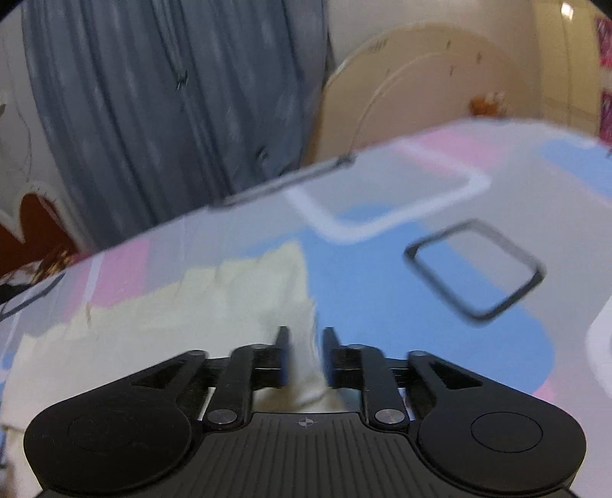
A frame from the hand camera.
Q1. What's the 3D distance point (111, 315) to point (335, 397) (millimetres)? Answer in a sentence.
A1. The vector from point (111, 315) to point (335, 397) has a length of 262 millimetres.

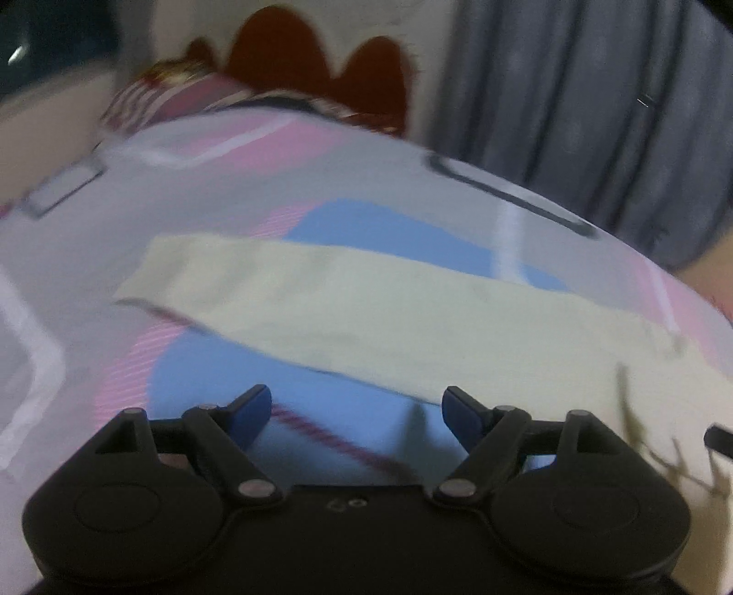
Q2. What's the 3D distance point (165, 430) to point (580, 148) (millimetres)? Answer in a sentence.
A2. The vector from point (165, 430) to point (580, 148) has a length of 1300 millimetres.

